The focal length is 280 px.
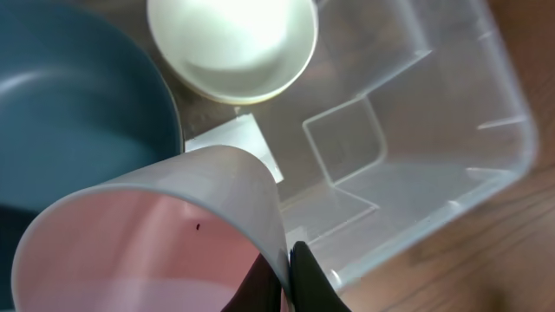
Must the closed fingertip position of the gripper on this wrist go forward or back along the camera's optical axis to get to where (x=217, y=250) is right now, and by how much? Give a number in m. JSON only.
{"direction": "forward", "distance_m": 0.049}

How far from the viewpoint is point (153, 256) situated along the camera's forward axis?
0.13 meters

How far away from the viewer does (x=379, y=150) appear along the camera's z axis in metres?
0.30

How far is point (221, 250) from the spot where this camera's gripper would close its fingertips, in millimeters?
59

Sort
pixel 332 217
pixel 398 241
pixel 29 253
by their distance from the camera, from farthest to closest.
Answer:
pixel 332 217, pixel 398 241, pixel 29 253

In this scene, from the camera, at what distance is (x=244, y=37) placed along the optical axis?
0.24 metres

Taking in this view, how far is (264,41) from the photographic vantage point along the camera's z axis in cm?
24.6

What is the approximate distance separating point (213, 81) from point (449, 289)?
33.2cm

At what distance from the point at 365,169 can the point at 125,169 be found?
8.66 inches

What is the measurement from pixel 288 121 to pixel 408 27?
0.18 metres

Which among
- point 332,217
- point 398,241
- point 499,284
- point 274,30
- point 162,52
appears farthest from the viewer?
point 499,284

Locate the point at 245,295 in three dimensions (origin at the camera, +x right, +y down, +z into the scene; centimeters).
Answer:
(-0.7, 3.1, 6.1)

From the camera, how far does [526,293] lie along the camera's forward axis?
13.18 inches

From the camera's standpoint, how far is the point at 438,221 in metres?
0.16

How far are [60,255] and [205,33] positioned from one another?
19.1 centimetres

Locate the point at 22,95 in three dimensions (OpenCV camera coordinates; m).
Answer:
(-0.180, -0.042, 0.196)

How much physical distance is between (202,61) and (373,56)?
178 mm

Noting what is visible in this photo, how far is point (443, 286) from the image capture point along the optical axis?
1.014ft

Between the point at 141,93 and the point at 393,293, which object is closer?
the point at 141,93

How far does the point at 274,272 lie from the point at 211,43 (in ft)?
0.70

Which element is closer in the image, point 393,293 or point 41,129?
point 41,129

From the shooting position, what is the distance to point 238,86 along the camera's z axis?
235 mm

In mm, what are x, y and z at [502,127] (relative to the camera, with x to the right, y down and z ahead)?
(268, -34, 335)

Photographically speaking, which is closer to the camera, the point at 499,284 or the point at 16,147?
the point at 16,147

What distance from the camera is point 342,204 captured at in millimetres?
279

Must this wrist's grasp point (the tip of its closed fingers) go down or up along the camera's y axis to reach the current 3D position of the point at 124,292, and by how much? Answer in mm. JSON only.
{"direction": "down", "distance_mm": 24}

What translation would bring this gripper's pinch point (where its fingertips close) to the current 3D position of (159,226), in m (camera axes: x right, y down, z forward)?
(-0.057, 0.000, 0.040)
